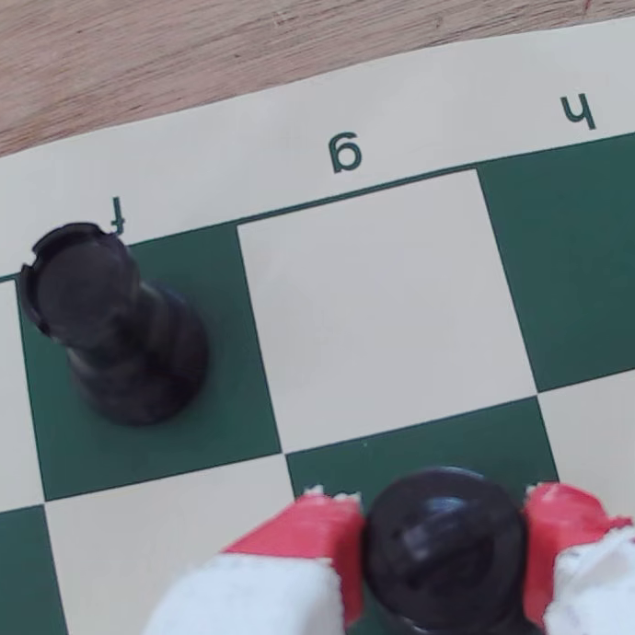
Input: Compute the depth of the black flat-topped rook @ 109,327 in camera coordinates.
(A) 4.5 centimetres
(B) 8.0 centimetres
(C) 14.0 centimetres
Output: C
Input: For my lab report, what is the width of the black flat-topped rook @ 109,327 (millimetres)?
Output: 16 millimetres
